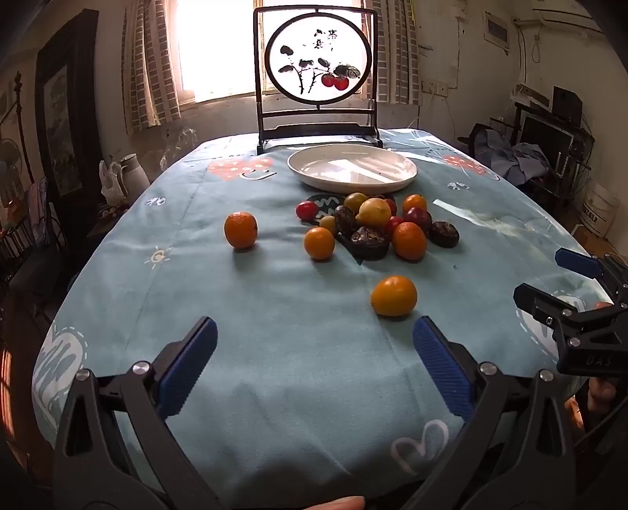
Which is at less depth: pixel <221, 244> or pixel <314, 126>?
Pixel <221, 244>.
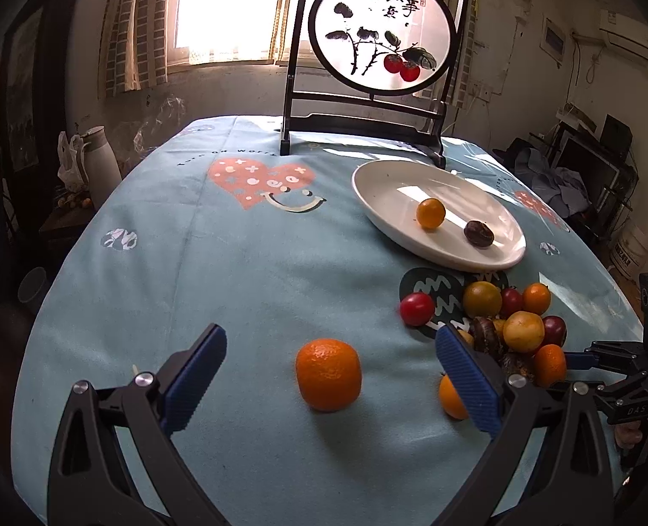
Which is at less depth: pixel <224, 101> or pixel <331, 356>?
Pixel <331, 356>.
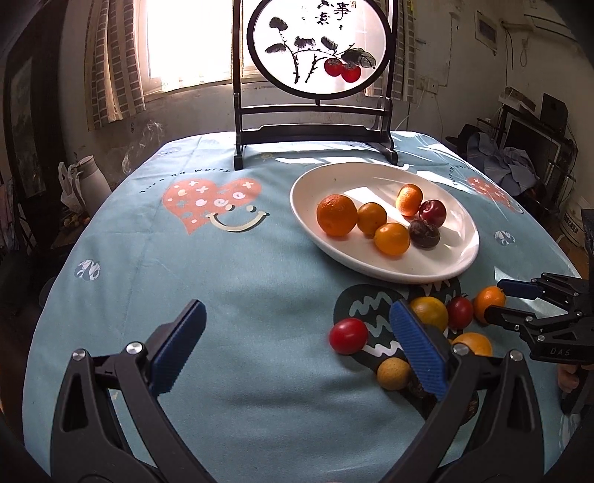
Which is at less depth: pixel <360, 140> or pixel <104, 183>?
Pixel <360, 140>.
